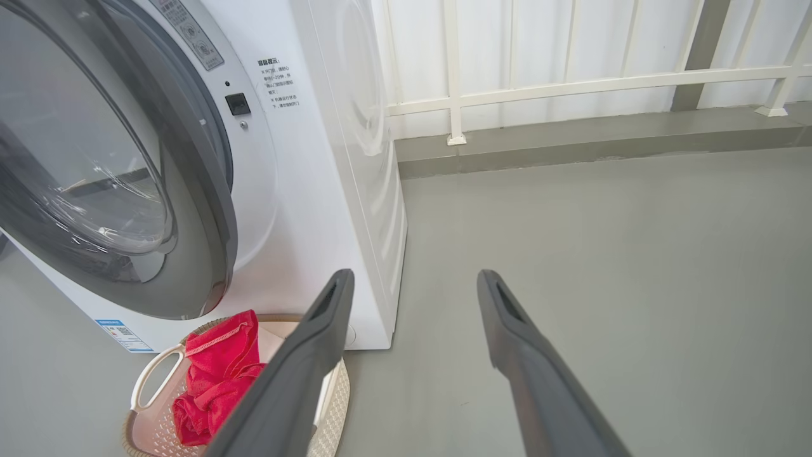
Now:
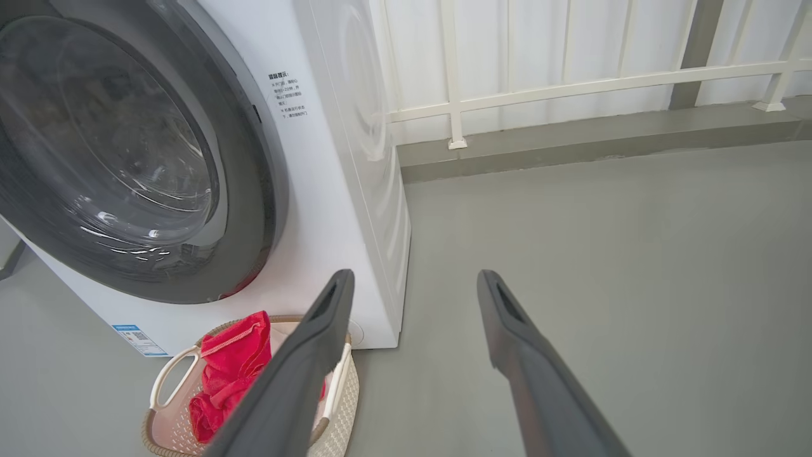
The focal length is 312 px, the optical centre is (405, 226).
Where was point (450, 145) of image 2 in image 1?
[449, 140]
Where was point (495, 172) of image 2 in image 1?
[494, 170]
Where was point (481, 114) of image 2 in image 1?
[480, 111]
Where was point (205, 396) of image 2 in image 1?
[189, 397]
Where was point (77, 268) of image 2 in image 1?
[56, 261]
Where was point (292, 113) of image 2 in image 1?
[283, 103]
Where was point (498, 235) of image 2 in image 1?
[496, 234]
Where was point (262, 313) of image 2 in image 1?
[250, 312]
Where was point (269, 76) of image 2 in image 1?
[258, 62]
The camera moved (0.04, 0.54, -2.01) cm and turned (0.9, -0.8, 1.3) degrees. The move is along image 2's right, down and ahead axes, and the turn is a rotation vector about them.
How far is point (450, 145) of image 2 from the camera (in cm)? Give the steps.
Same point in image 1: (449, 140)
Lens distortion: small
Without the rotation = (449, 140) rotated by (-0.9, 0.8, -1.3) degrees = (451, 144)
Parallax in x = 451 - 450 = 1 px, too small to triangulate
Depth ~ 125.0 cm
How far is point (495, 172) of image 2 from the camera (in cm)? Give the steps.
Same point in image 1: (494, 170)
Lens distortion: small
Without the rotation = (494, 170) rotated by (-0.9, 0.8, -1.3) degrees = (497, 173)
Parallax in x = 497 - 495 = 2 px, too small to triangulate
Depth ~ 122.2 cm
